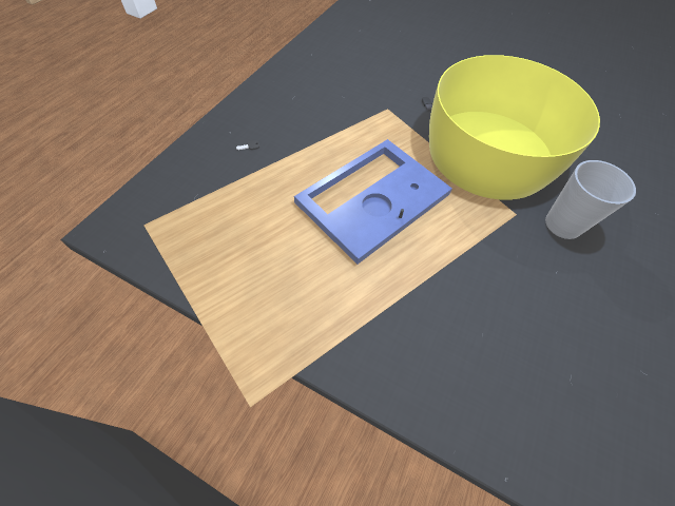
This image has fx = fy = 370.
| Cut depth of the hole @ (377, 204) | 0.01 m |
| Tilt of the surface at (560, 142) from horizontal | 78° |
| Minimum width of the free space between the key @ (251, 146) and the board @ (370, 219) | 0.14 m |
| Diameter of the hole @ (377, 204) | 0.05 m |
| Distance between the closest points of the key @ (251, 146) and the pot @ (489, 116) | 0.29 m |
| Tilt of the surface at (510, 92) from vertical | 8° |
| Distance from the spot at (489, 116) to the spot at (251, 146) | 0.45 m |
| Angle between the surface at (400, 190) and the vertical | 90° |
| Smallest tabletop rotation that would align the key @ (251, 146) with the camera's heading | 68° |
